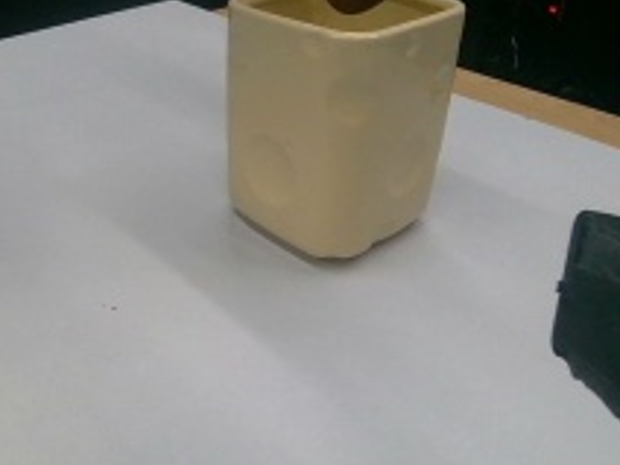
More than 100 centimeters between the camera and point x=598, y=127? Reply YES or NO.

NO

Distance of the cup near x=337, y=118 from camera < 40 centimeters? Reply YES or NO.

YES

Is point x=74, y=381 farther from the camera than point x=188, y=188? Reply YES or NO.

NO

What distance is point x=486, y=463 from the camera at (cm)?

22.1 centimeters

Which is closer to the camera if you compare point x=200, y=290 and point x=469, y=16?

point x=200, y=290

